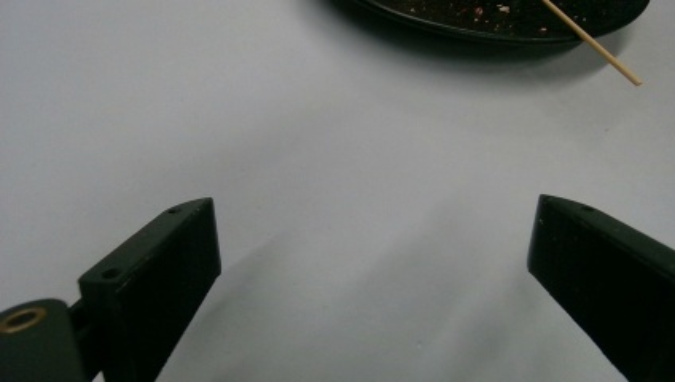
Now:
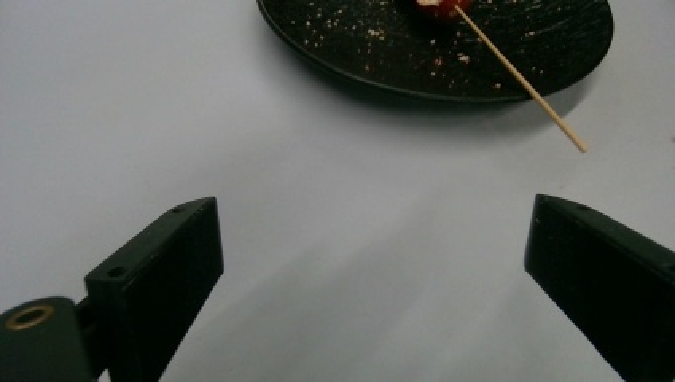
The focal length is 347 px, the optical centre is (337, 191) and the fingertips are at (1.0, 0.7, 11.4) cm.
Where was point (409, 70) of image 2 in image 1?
[452, 15]
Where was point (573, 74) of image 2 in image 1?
[617, 20]
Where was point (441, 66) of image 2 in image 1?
[483, 14]
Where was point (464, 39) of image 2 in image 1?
out of view
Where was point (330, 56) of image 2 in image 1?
out of view
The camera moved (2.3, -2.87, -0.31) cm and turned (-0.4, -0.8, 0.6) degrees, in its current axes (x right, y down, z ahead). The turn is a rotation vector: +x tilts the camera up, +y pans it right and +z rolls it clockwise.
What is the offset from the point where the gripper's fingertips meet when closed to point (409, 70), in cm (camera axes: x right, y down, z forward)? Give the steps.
In image 1: (452, 15)
Lens distortion: small
Without the rotation = (452, 15) rotated by (0.4, 0.8, -0.6) degrees = (456, 10)
Parallax in y = 10 − 70 = -60 px
Pixels from centre = 10 − 191 = -181 px
Depth = (focal length × move down − pixels from centre × move ahead) / parallax = (347 × (-2.87) − (-181) × (-0.31)) / (-60) = (-995.89 − 56.11) / (-60) = -1052 / (-60) = 17.5 cm
Right of the camera = (x − centre x) × depth / focal length = (409 − 337) × 17.5 / 347 = 3.6 cm
Down from the camera = (y − centre y) × depth / focal length = (70 − 191) × 17.5 / 347 = -6.1 cm
Offset = (right, down, depth) − fingertips = (3.6, -6.1, 17.5) − (1.0, 0.7, 11.4) = (2.6, -6.8, 6.1) cm
Would closing now pinch that exact spot? no
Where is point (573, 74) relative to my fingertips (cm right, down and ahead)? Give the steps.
In image 1: (617, 20)
Lens distortion: small
Without the rotation = (617, 20) rotated by (0.4, 0.8, -0.6) degrees = (624, 12)
Parallax in y = 12 − 74 = -62 px
Pixels from centre = 12 − 191 = -179 px
Depth = (focal length × move down − pixels from centre × move ahead) / parallax = (347 × (-2.87) − (-179) × (-0.31)) / (-62) = (-995.89 − 55.49) / (-62) = -1051.38 / (-62) = 17.0 cm
Right of the camera = (x − centre x) × depth / focal length = (573 − 337) × 17.0 / 347 = 11.6 cm
Down from the camera = (y − centre y) × depth / focal length = (74 − 191) × 17.0 / 347 = -5.7 cm
Offset = (right, down, depth) − fingertips = (11.6, -5.7, 17.0) − (1.0, 0.7, 11.4) = (10.6, -6.4, 5.6) cm
Would closing now pinch that exact spot? no
